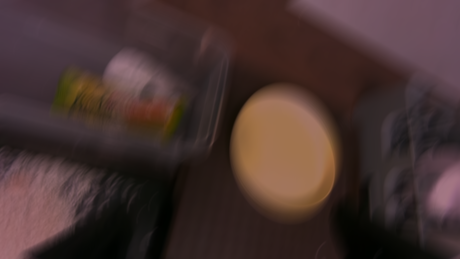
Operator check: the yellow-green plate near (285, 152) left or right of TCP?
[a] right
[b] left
a

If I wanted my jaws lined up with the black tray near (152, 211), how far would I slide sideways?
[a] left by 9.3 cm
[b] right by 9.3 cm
a

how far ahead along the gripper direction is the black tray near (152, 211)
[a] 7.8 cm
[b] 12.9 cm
b

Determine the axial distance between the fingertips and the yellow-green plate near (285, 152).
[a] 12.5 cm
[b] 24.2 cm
b

